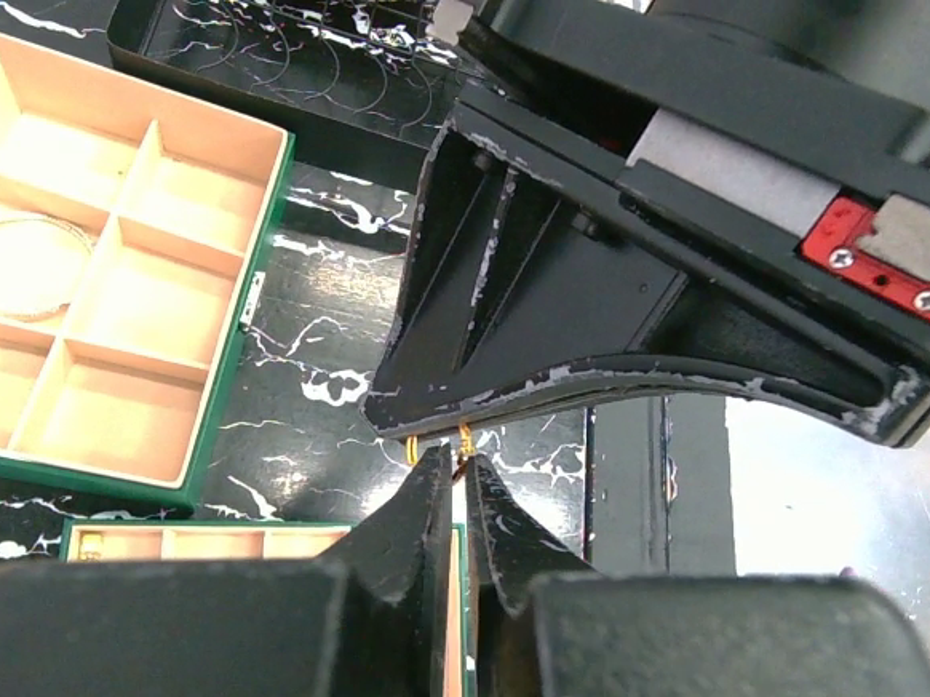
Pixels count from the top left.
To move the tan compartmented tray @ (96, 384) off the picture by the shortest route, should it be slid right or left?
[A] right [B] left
[B] left
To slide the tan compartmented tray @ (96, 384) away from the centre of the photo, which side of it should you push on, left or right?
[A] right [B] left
[A] right
